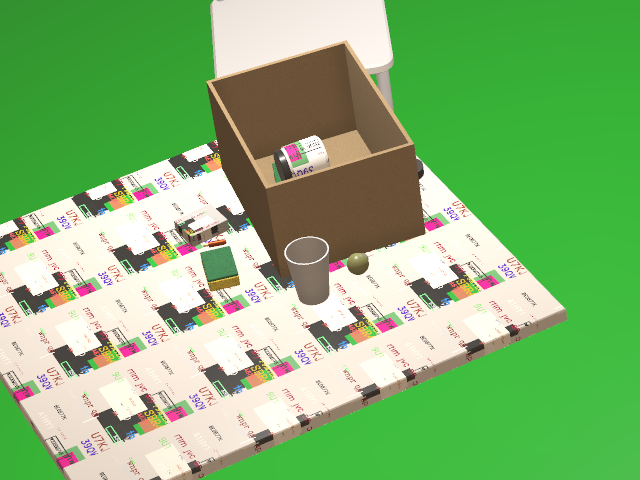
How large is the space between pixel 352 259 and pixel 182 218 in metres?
0.396

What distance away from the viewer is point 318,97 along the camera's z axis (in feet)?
18.033

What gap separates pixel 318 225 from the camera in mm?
5177

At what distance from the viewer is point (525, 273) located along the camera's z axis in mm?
5141

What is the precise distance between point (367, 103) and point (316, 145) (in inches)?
5.59

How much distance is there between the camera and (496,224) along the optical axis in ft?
22.142

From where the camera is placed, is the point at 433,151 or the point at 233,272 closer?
the point at 233,272

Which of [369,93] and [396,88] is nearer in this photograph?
[369,93]

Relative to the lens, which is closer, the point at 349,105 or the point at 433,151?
the point at 349,105

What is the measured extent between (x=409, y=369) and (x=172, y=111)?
2490 millimetres

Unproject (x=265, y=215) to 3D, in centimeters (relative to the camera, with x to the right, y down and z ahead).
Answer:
(-10.5, -4.7, 518.2)

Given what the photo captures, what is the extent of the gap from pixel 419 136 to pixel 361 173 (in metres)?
1.958

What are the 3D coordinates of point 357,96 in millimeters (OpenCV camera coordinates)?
(76, -292, 5469)

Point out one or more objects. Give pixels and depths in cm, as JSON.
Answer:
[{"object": "ball", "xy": [357, 263], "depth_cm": 517.2}, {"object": "sponge", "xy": [220, 268], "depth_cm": 522.1}]

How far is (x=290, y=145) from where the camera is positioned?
5.361 meters

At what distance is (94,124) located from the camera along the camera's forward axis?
7314 mm

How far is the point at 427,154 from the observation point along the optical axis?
23.022 feet

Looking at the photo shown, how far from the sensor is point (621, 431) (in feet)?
20.001
